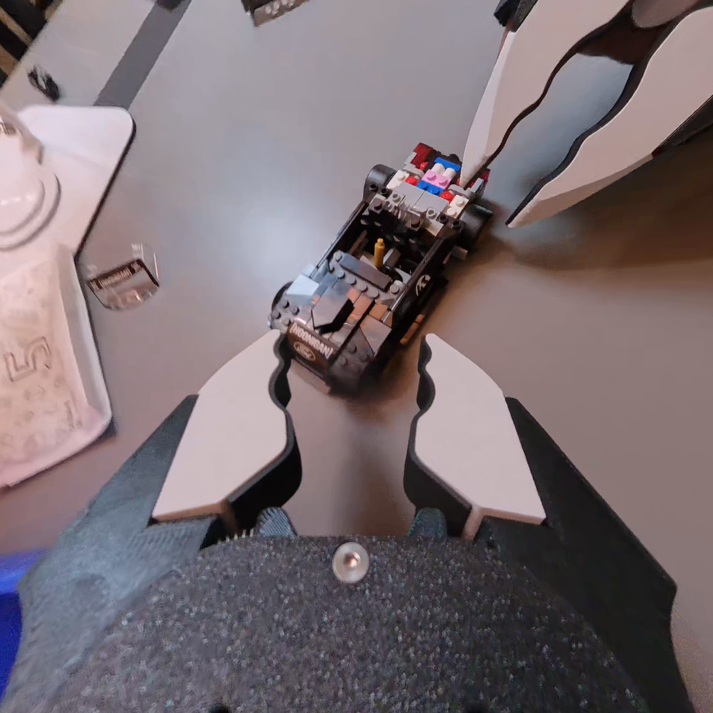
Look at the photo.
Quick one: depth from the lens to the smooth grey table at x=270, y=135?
around 242 millimetres

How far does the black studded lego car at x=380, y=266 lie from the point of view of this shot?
around 171 millimetres

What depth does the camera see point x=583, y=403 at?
around 157 millimetres

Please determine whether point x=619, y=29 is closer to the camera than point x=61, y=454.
yep

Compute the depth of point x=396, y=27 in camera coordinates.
around 242 millimetres

